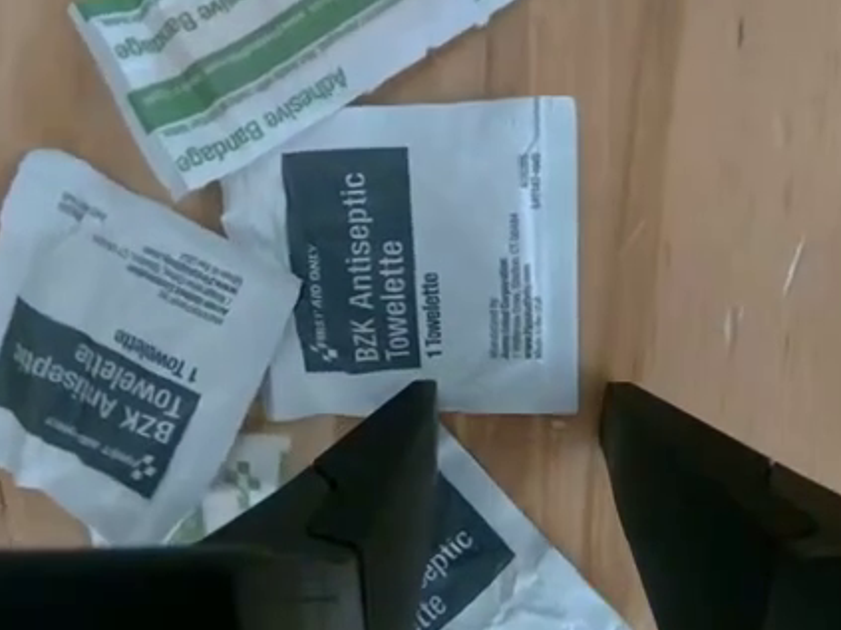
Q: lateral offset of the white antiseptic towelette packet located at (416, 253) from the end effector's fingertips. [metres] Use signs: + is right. -0.02
